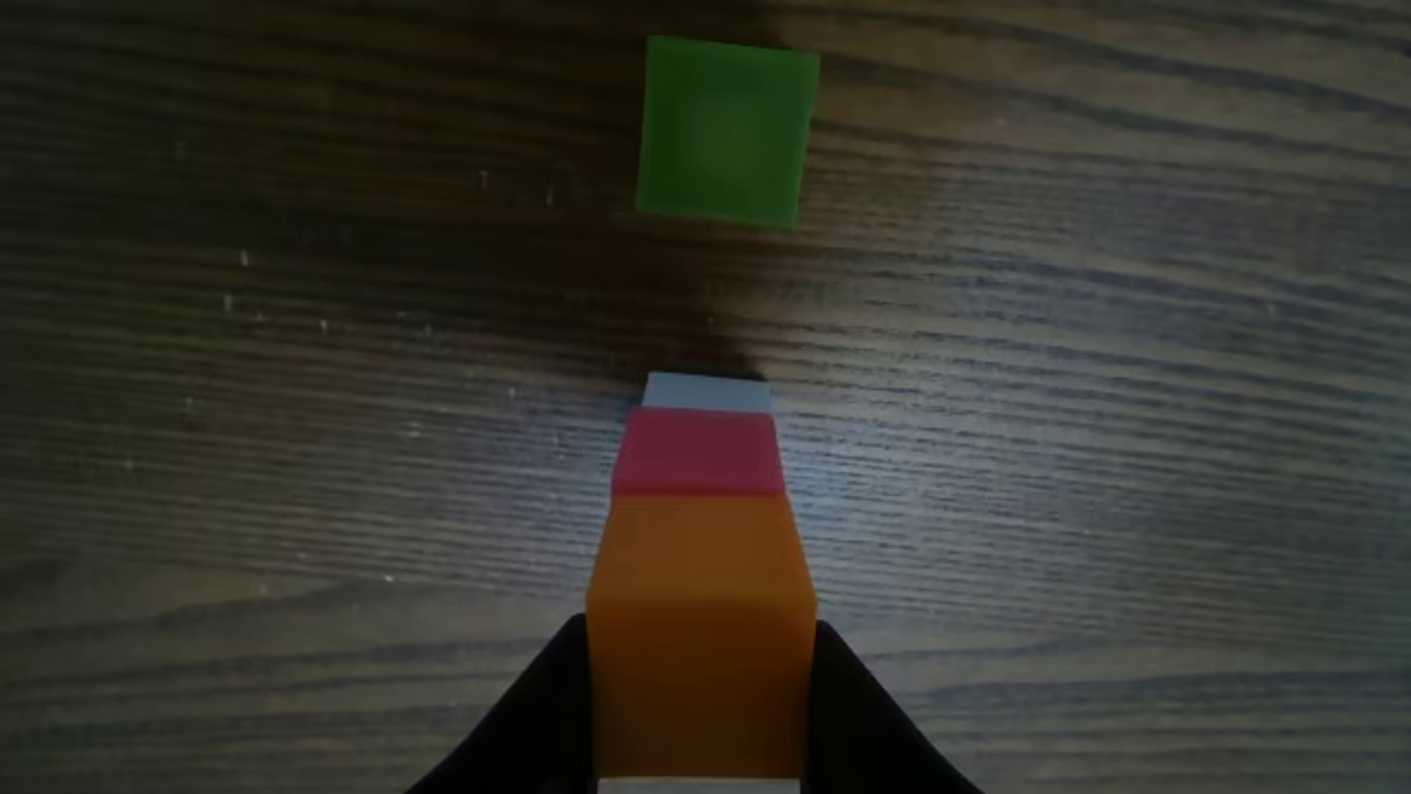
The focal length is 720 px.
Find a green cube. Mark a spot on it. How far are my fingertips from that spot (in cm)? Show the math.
Where the fingertips would meet: at (691, 663), depth ≈ 9.6 cm
Green cube: at (733, 91), depth ≈ 10.8 cm
Forward = object depth − fingertip depth = 10.8 − 9.6 = 1.2 cm
Right of the fingertips ≈ 0.6 cm
Down from the fingertips ≈ -8.2 cm
Total distance = √(forward² + right² + down²) = √(1.2² + 0.6² + (-8.2)²) = 8.3 cm
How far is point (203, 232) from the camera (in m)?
0.144
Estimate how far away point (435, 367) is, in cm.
15.3
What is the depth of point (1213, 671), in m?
0.178
